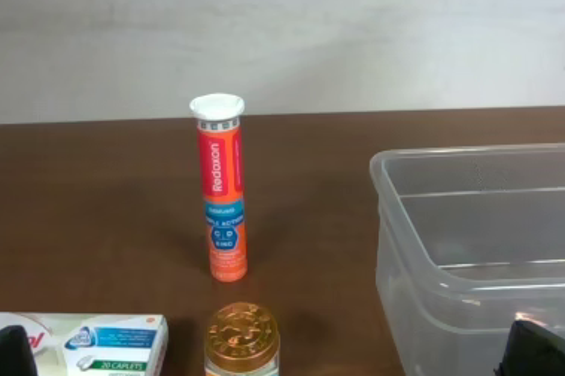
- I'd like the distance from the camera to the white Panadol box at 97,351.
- 266 mm
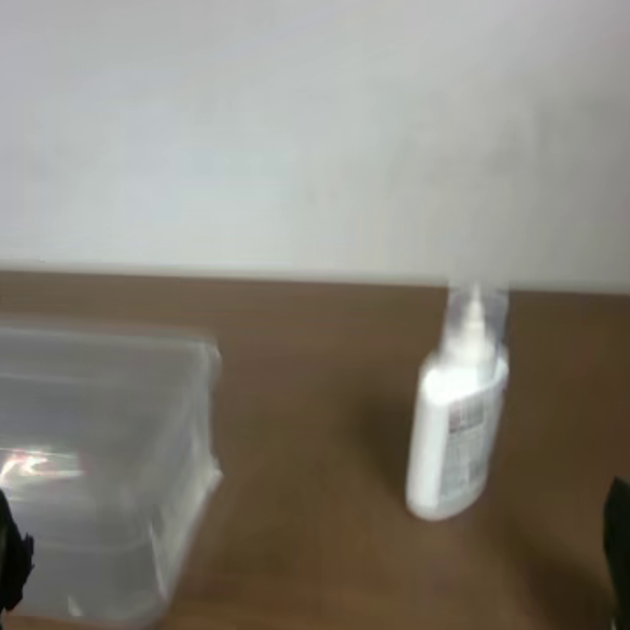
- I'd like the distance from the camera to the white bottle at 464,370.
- 297 mm
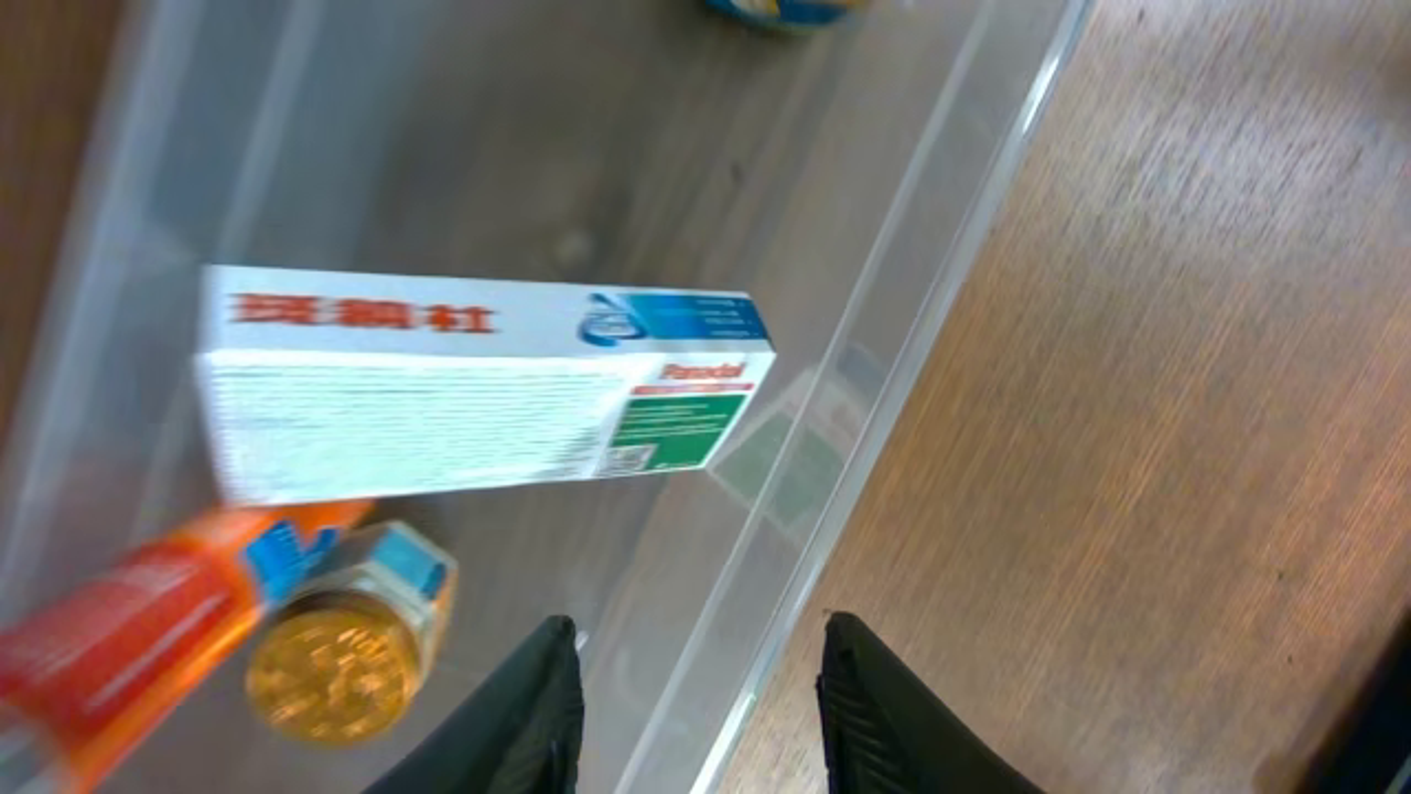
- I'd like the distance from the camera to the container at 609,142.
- 208 mm
